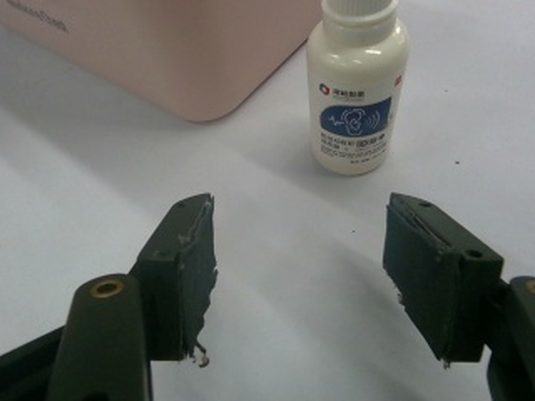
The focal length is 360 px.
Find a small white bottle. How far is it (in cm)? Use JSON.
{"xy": [358, 40], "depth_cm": 9.8}
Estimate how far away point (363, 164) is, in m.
0.136
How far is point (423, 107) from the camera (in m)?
0.158
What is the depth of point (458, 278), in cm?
6.7
